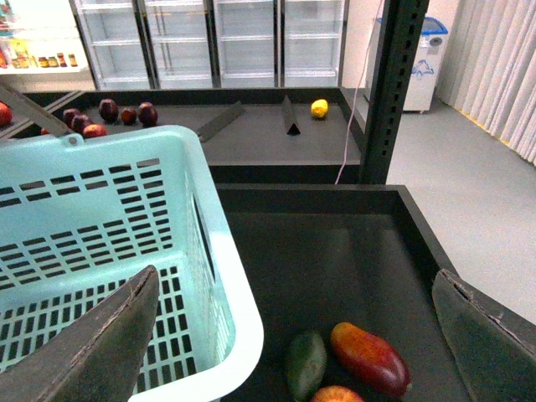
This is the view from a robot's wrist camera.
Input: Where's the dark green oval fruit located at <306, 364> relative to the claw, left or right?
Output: Right
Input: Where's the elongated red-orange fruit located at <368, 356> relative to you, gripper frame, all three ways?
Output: Right by 13.2 centimeters, down by 34.6 centimeters, forward by 22.0 centimeters
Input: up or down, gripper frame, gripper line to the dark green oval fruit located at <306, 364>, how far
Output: Down by 35.1 centimeters
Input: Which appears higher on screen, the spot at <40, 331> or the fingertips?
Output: The fingertips
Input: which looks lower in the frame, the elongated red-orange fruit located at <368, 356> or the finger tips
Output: The elongated red-orange fruit located at <368, 356>
